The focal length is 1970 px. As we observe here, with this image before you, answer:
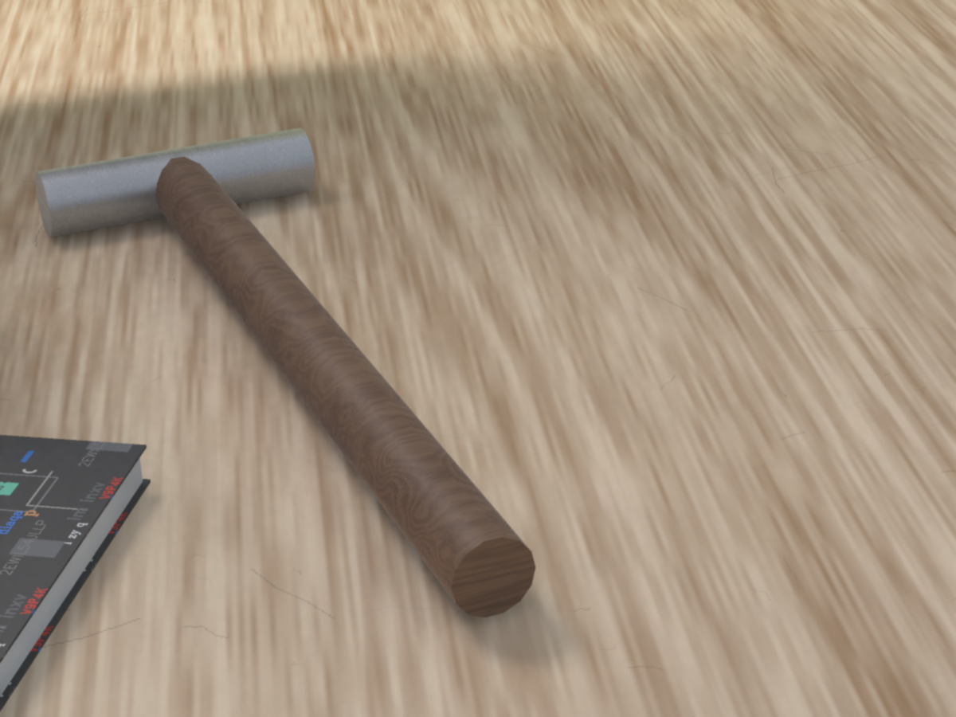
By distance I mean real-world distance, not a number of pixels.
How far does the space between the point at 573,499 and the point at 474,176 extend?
10.65 inches

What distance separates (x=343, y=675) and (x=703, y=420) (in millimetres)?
174

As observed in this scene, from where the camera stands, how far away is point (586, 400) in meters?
0.653

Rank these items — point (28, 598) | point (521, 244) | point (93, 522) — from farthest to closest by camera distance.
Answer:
point (521, 244) > point (93, 522) > point (28, 598)

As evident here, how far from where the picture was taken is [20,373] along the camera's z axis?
0.682 m

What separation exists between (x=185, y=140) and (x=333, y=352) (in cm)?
28.4

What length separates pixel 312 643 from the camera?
532mm

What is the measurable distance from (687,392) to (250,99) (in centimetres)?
35.5

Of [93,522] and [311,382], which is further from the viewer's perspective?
[311,382]

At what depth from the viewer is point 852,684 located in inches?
20.02

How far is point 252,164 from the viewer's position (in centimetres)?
80.1

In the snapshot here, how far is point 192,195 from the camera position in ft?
2.493

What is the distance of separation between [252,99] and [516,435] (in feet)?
1.164

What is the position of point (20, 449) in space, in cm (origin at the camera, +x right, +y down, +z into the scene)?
(-14.1, 2.8, 60.5)

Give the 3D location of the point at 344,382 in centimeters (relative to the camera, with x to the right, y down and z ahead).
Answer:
(-4.2, 0.7, 61.5)

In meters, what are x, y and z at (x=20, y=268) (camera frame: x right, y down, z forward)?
(-0.177, -0.035, 0.763)

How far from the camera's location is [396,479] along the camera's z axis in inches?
22.34

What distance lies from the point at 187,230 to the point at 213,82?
22.6 cm

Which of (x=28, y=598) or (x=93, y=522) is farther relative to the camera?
(x=93, y=522)

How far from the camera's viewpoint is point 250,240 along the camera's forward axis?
0.716 metres

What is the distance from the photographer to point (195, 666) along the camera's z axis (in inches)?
20.62

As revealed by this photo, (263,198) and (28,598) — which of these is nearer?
(28,598)

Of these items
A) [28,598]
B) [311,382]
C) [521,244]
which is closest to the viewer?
[28,598]
